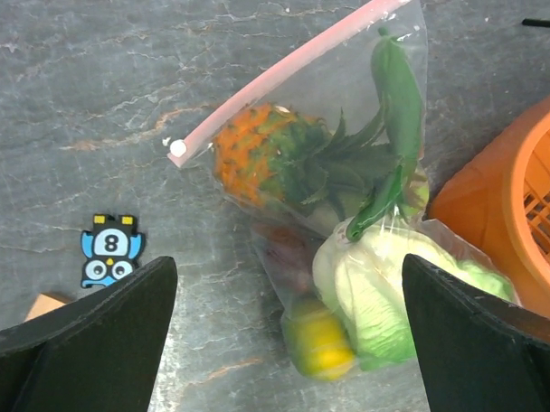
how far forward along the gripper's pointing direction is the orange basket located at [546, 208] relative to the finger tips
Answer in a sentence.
The gripper's remaining advance to be level with the orange basket located at [546, 208] is 203 mm.
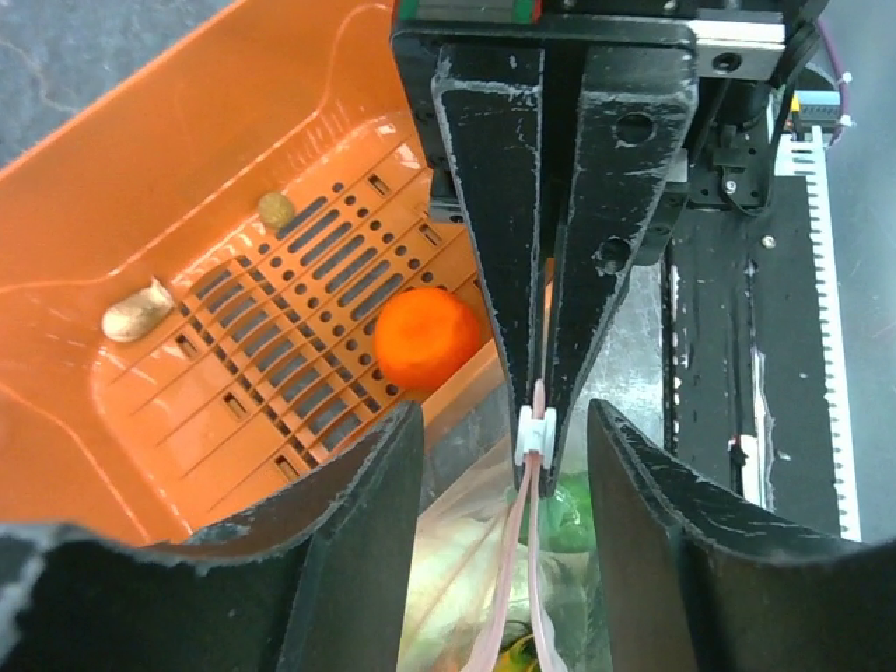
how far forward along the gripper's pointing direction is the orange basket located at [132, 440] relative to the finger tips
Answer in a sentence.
The gripper's remaining advance to be level with the orange basket located at [132, 440] is 141 mm.
